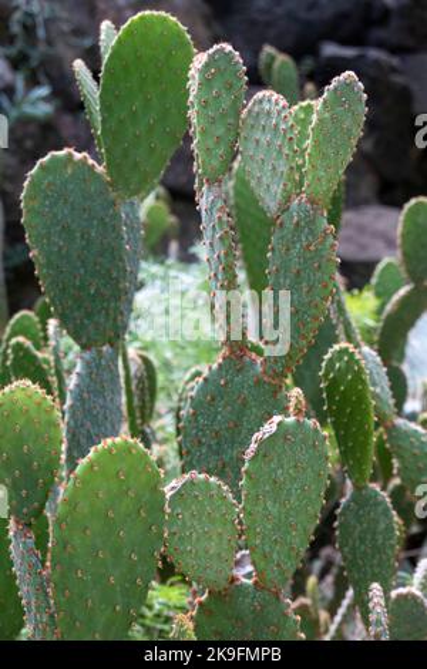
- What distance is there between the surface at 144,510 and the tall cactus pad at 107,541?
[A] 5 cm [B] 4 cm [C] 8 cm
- A
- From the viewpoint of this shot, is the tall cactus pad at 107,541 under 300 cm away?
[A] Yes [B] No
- A
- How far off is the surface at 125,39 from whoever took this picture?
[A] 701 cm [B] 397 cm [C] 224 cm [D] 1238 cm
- C
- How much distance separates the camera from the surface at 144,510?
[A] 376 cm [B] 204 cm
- B
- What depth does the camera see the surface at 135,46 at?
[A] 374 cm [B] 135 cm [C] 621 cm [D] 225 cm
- D
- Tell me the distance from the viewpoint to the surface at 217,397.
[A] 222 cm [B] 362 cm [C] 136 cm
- A
